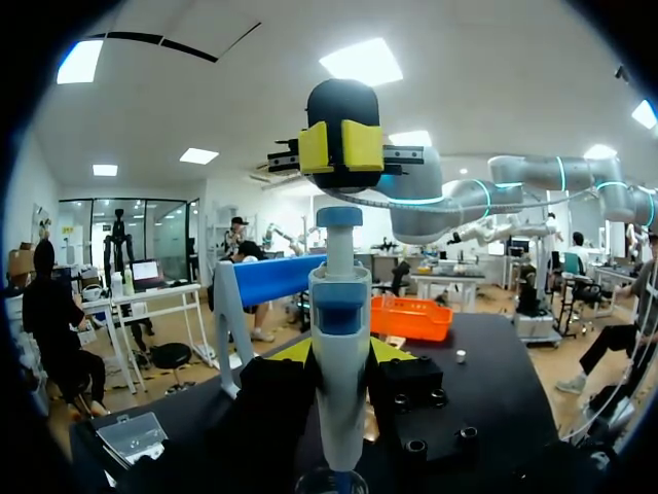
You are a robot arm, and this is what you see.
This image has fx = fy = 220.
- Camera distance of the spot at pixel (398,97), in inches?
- The depth is 72.8 inches.
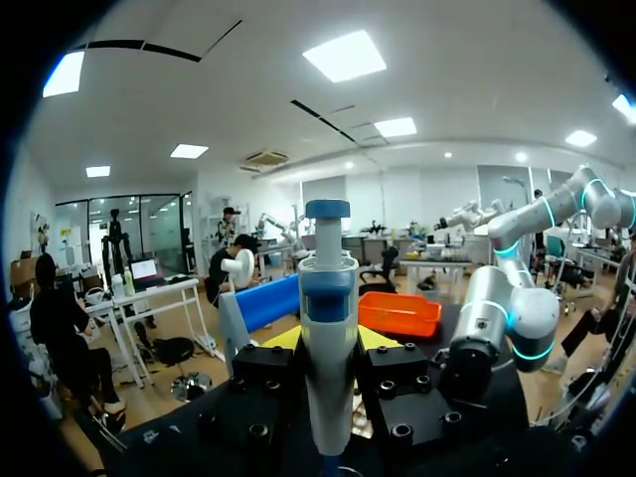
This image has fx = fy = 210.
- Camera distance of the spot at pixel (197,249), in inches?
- The depth is 166.6 inches.
